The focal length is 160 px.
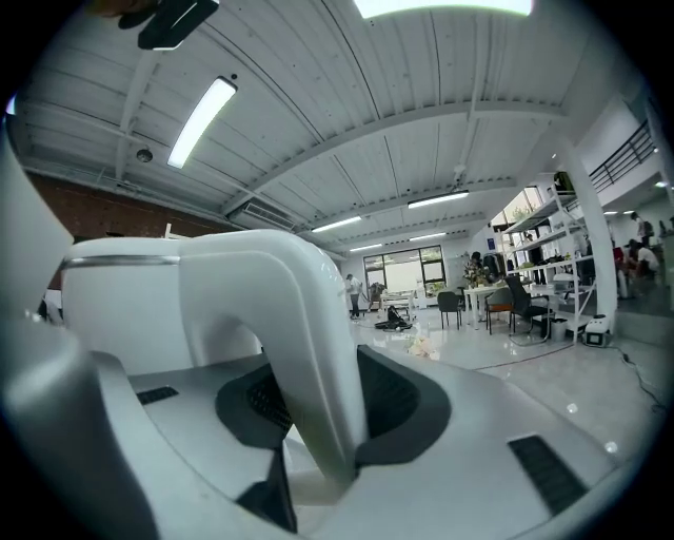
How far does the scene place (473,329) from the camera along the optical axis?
2.430 metres

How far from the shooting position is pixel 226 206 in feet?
8.653

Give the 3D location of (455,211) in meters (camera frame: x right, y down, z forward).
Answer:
(3.361, -1.569, 3.731)

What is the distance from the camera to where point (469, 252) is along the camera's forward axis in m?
4.347

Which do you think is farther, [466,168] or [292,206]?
[292,206]

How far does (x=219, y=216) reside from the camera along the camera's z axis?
104.91 inches

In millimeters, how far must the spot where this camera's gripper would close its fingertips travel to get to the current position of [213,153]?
2696

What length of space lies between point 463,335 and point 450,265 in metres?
3.097

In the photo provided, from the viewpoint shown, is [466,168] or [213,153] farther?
[466,168]

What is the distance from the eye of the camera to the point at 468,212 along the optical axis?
12.270ft

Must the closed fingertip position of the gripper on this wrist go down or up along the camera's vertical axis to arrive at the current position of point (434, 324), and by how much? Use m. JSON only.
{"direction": "down", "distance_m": 1.322}

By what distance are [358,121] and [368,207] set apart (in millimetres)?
2043

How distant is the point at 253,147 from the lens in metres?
1.635

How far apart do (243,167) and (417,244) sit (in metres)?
5.123

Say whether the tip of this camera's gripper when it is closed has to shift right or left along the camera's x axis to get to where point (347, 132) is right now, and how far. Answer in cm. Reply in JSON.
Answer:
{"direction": "right", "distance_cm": 13.6}

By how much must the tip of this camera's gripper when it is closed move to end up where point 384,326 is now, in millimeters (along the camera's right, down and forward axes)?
(1204, 1409, 3578)

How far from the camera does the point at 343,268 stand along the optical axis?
6046 mm

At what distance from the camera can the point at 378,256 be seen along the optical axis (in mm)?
5346

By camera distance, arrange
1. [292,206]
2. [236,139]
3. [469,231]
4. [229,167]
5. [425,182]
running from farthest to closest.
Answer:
[469,231]
[292,206]
[425,182]
[229,167]
[236,139]

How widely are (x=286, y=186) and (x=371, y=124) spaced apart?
5.578 ft

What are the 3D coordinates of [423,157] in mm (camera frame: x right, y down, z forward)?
(1362, -1703, 1999)

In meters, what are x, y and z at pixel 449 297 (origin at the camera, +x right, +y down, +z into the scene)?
(2.245, 0.614, 2.744)

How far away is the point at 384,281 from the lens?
17.211 feet

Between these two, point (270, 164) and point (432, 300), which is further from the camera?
point (432, 300)

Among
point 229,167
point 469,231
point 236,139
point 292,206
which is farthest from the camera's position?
point 469,231

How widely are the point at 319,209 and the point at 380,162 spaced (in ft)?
5.630

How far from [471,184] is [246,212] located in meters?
4.501
